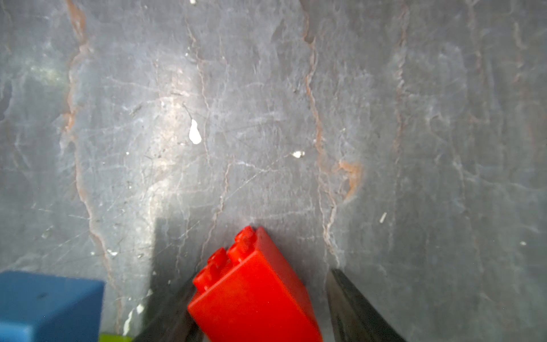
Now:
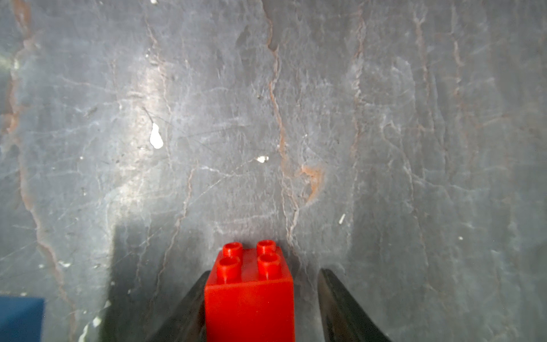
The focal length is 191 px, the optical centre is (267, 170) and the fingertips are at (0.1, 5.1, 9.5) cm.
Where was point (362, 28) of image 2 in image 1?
[405, 14]
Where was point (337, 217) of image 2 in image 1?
[378, 215]
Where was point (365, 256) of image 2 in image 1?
[409, 259]
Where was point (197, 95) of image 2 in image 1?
[234, 90]
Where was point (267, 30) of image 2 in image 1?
[303, 23]
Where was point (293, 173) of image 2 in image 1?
[330, 168]
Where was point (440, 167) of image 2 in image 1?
[496, 162]
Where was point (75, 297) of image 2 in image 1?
[121, 284]
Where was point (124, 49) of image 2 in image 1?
[166, 49]
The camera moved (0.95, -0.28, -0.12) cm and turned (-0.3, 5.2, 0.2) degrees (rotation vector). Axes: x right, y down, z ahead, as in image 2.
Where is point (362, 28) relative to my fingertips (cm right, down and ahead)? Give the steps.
In image 1: (405, 14)
Lens distortion: small
Without the rotation = (405, 14) rotated by (0.3, -5.2, -0.2) degrees = (380, 21)
Disparity in x = 380 - 362 = 18 px
Pixels from centre = 380 - 267 = 113 px
Depth = (focal length * move right - pixels from centre * move ahead) / disparity = (191 * 0.95 - 113 * (-0.12)) / 18 = (181.45 - (-13.56)) / 18 = 195.01 / 18 = 10.8 cm
Right of the camera: about 5.3 cm
Down from the camera: about -7.5 cm
Offset = (right, down, depth) - fingertips = (5.3, -7.5, 10.8) - (0.1, 5.1, 9.5) = (5.2, -12.6, 1.3) cm
Would the fingertips close on that exact spot? no
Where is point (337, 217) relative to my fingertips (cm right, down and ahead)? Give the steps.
In image 1: (378, 215)
Lens distortion: small
Without the rotation = (378, 215) rotated by (0.3, -5.2, -0.2) degrees = (356, 212)
Disparity in x = 356 - 337 = 19 px
Pixels from centre = 356 - 267 = 89 px
Depth = (focal length * move right - pixels from centre * move ahead) / disparity = (191 * 0.95 - 89 * (-0.12)) / 19 = (181.45 - (-10.68)) / 19 = 192.13 / 19 = 10.1 cm
Right of the camera: about 3.7 cm
Down from the camera: about 2.3 cm
Offset = (right, down, depth) - fingertips = (3.7, 2.3, 10.1) - (0.1, 5.1, 9.5) = (3.6, -2.8, 0.6) cm
Would the fingertips close on that exact spot? no
